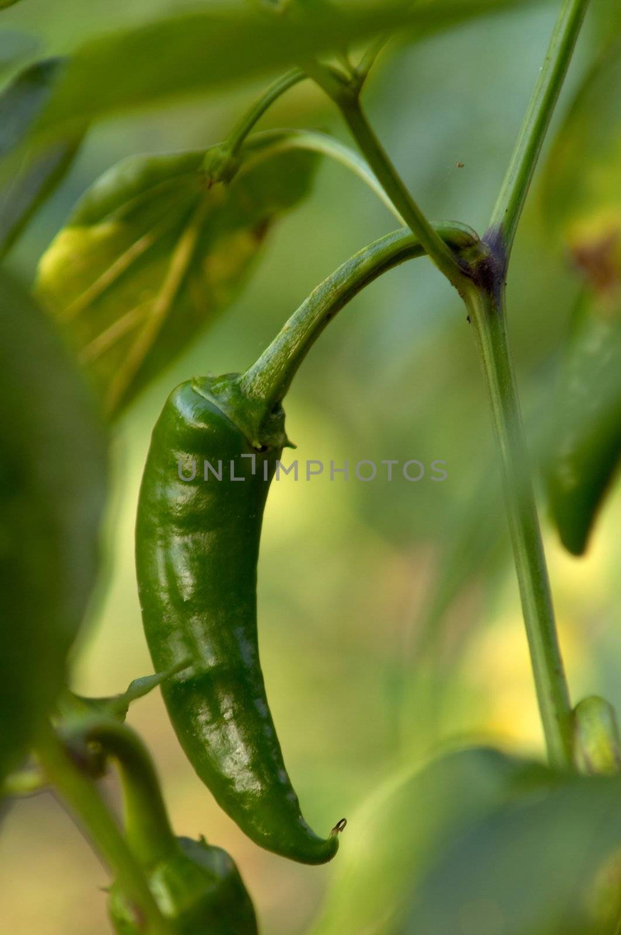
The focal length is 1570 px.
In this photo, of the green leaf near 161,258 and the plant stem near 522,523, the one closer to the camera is the plant stem.
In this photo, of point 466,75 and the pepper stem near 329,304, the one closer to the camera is the pepper stem near 329,304.
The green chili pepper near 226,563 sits 222mm from the camera.
